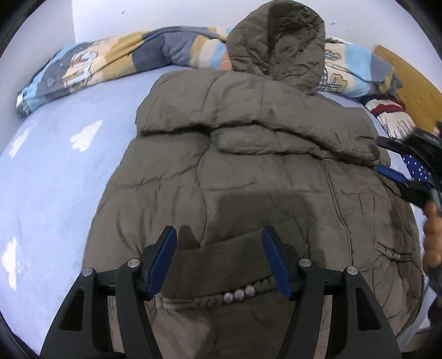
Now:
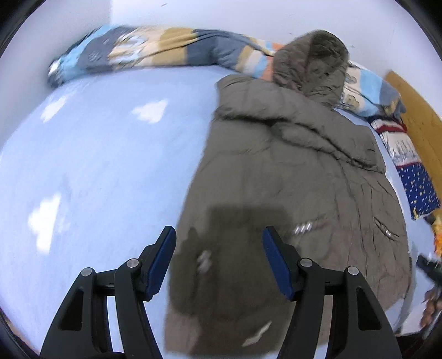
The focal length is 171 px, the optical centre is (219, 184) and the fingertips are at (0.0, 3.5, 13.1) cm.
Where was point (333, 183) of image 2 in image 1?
[307, 209]
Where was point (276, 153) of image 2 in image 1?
[204, 173]
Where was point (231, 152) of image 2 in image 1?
[133, 183]
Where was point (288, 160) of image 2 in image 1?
[222, 181]
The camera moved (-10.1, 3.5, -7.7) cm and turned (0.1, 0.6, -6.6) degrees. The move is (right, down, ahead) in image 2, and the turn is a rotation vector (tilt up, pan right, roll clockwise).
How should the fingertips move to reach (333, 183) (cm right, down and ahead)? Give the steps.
In image 1: (307, 209)
Lens distortion: too large to triangulate
Estimated depth ≈ 23.0 cm
Right of the camera ≈ 18.4 cm
Down from the camera ≈ -0.2 cm
Offset = (right, down, depth) − fingertips = (18.4, -0.2, 23.0) − (0.0, 3.5, 13.1) = (18.4, -3.7, 9.9) cm
Between the fingers? no
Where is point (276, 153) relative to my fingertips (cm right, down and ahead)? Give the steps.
In image 1: (204, 173)
Lens distortion: small
Without the rotation = (204, 173) rotated by (-0.1, -0.6, 6.6) degrees = (204, 172)
Shift in x = 204 − 276 = -72 px
Pixels from centre = 204 − 219 = -15 px
Depth = (focal length × move right − pixels from centre × move ahead) ÷ shift = (171 × (-10.1) − (-15) × (-7.7)) ÷ (-72) = (-1727.1 − 115.5) ÷ (-72) = -1842.6 ÷ (-72) = 25.6 cm
Right of the camera ≈ 9.1 cm
Down from the camera ≈ -5.0 cm
Offset = (right, down, depth) − fingertips = (9.1, -5.0, 25.6) − (0.0, 3.5, 13.1) = (9.1, -8.5, 12.5) cm
Between the fingers? no
